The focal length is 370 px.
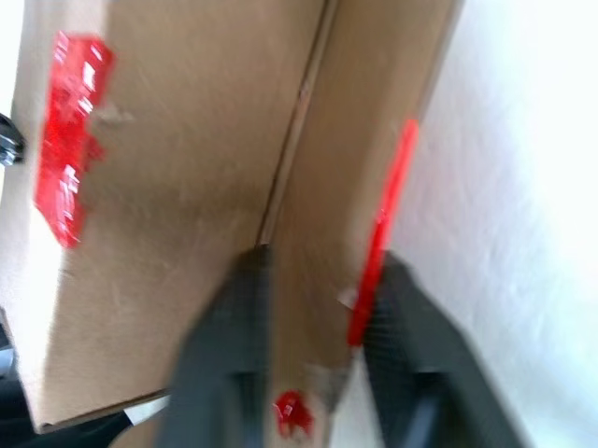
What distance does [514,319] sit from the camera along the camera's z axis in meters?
0.08

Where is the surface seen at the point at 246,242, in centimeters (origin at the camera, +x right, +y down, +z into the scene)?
(-1.3, 0.6, 10.3)

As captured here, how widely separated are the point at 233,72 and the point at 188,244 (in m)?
0.04

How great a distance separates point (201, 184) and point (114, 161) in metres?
0.02

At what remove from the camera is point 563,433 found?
79 mm

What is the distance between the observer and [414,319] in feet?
0.22

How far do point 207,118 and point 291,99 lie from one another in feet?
0.09

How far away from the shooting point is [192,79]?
0.08 metres

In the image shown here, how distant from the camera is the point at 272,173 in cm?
10.2

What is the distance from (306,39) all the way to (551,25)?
2.18 inches

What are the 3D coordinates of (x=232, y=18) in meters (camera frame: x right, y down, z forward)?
(-0.013, -0.045, 0.082)

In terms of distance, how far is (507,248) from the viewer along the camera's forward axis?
85 millimetres

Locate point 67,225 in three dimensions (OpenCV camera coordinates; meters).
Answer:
(-0.044, 0.001, 0.073)

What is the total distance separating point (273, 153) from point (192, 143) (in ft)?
0.08

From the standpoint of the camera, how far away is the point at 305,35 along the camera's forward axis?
0.10m

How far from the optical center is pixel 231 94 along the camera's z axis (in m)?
0.09

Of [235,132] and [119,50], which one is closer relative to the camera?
[119,50]

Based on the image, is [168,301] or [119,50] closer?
[119,50]

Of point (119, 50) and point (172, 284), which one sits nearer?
point (119, 50)

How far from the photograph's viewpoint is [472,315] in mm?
88

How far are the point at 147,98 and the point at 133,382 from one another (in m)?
0.07
